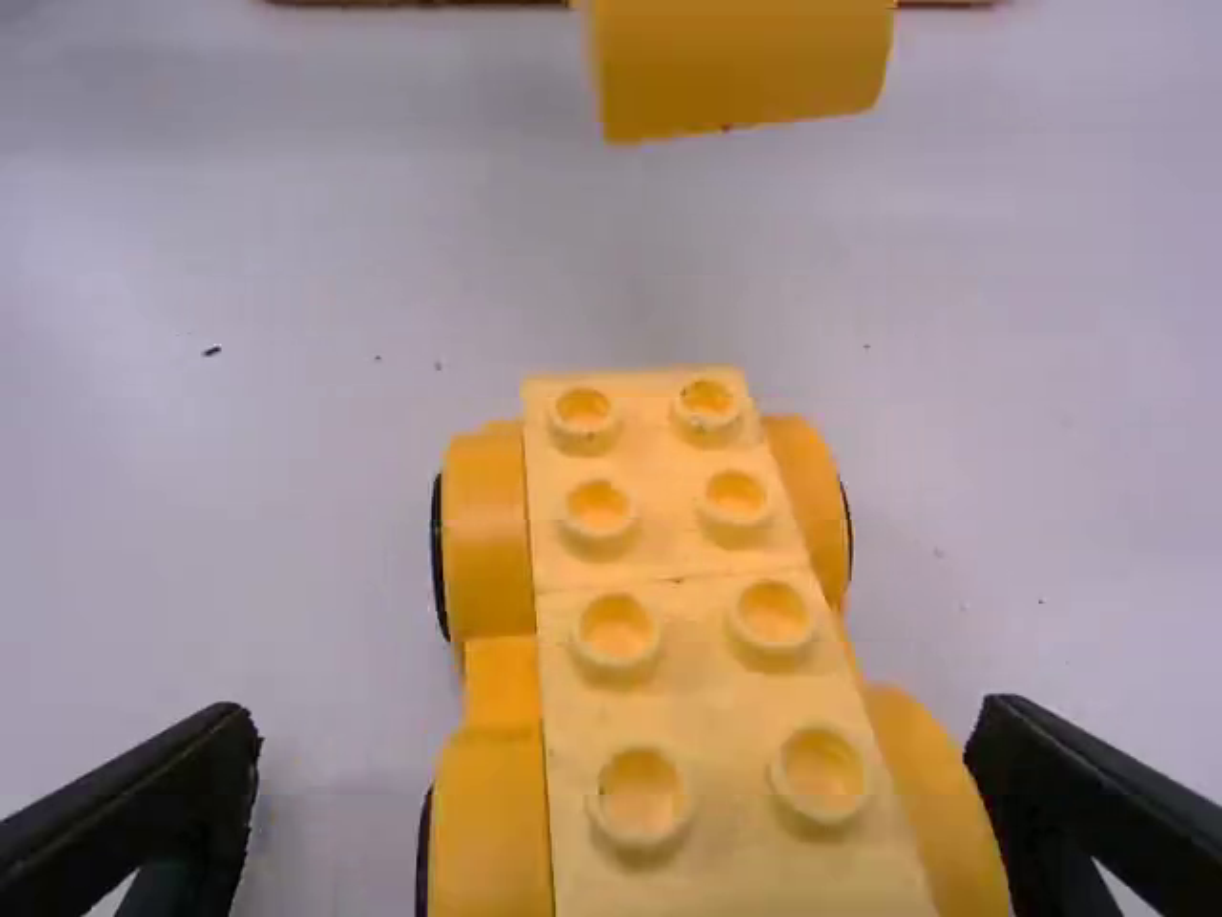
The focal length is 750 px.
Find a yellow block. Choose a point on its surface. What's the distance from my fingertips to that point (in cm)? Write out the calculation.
Where the fingertips would meet: pixel (618, 742), depth ≈ 9.5 cm
Yellow block: pixel (680, 65), depth ≈ 7.9 cm
Ahead = object depth - fingertip depth = 7.9 - 9.5 = -1.6 cm
Right of the fingertips ≈ 0.6 cm
Down from the fingertips ≈ -7.7 cm
Straight-line distance = sqrt(ahead^2 + right^2 + down^2) = sqrt((-1.6)^2 + 0.6^2 + (-7.7)^2) = 7.9 cm
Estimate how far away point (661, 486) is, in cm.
9.2
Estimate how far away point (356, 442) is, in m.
0.15
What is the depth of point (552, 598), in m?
0.08
